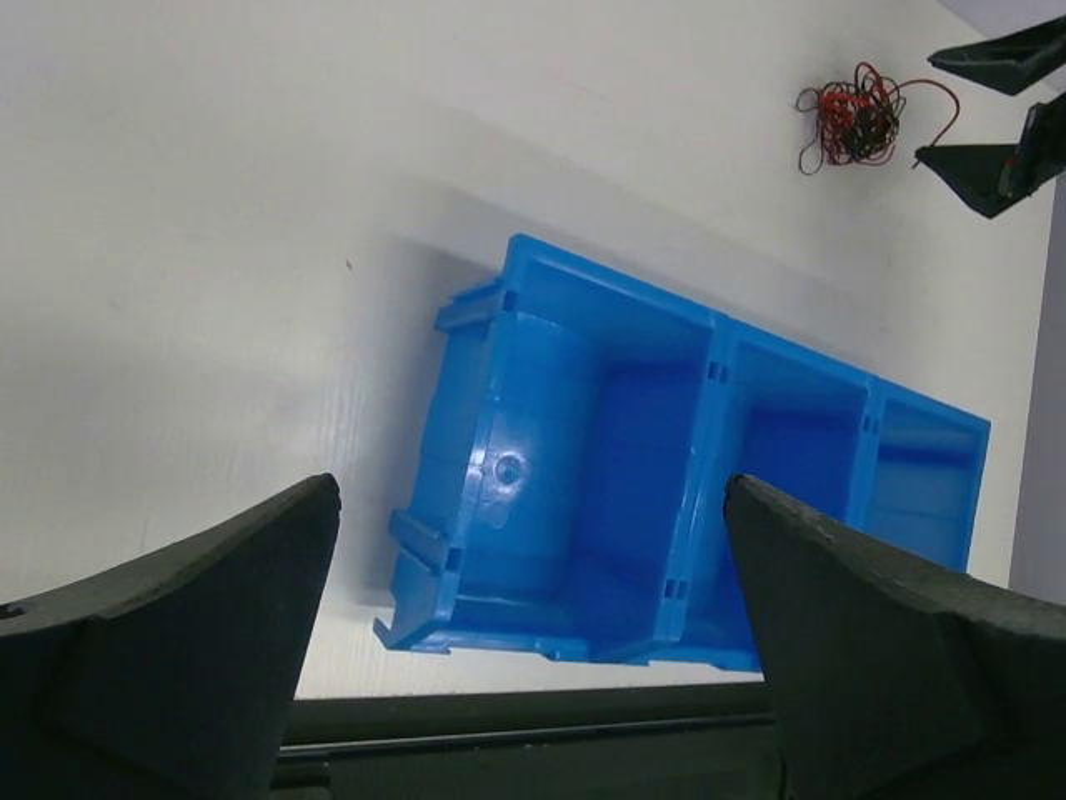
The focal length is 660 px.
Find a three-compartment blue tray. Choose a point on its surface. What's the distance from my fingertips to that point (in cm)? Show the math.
Where the fingertips would meet: at (530, 485), depth ≈ 14.9 cm
Three-compartment blue tray: at (602, 404), depth ≈ 48.6 cm
Forward = object depth - fingertip depth = 48.6 - 14.9 = 33.7 cm
Right of the fingertips ≈ 4.9 cm
Down from the fingertips ≈ -2.2 cm
Total distance = √(forward² + right² + down²) = √(33.7² + 4.9² + (-2.2)²) = 34.1 cm
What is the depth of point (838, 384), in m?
0.47
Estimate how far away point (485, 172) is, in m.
0.45
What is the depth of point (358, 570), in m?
0.42
